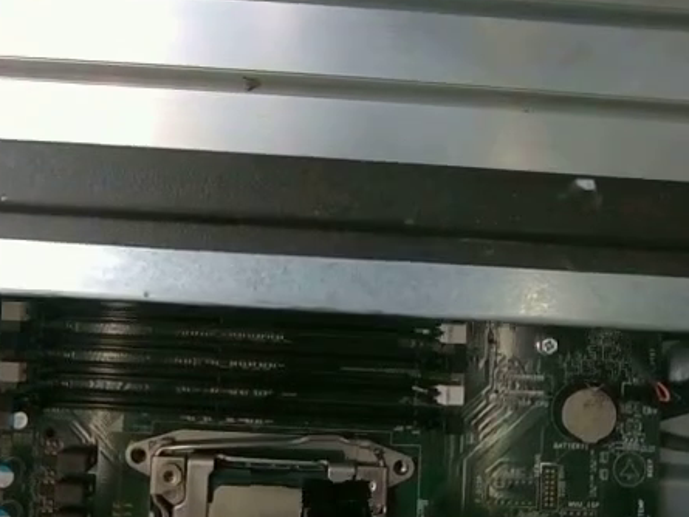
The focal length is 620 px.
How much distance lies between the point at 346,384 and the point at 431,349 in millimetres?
33

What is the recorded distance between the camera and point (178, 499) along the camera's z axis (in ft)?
0.686

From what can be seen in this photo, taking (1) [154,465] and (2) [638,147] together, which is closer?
(1) [154,465]

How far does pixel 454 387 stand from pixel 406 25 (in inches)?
5.86

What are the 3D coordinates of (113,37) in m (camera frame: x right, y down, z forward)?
(-0.094, -0.090, 0.244)

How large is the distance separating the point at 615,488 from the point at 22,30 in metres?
0.290

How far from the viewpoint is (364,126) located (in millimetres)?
250

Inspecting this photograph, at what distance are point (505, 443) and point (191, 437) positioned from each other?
0.372ft

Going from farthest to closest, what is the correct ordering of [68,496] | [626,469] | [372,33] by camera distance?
1. [372,33]
2. [626,469]
3. [68,496]

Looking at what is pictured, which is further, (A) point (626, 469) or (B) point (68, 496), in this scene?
(A) point (626, 469)

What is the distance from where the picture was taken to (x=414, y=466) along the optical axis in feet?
0.728

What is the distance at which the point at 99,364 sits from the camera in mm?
210

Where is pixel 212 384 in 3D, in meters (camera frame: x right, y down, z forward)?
(-0.047, 0.045, 0.215)

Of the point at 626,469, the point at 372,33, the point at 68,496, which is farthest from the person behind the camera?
the point at 372,33

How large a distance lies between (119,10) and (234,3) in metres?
0.047

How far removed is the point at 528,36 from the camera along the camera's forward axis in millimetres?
263

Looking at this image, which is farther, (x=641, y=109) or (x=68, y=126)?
(x=641, y=109)

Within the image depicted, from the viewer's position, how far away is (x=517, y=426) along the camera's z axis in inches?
8.95

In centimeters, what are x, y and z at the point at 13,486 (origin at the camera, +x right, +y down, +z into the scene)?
(-11.6, 8.0, 20.4)

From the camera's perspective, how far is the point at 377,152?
0.813 feet

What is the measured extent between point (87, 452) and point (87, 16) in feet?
0.563

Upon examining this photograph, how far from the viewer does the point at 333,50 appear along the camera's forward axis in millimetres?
254

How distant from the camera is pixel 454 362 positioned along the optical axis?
209 mm
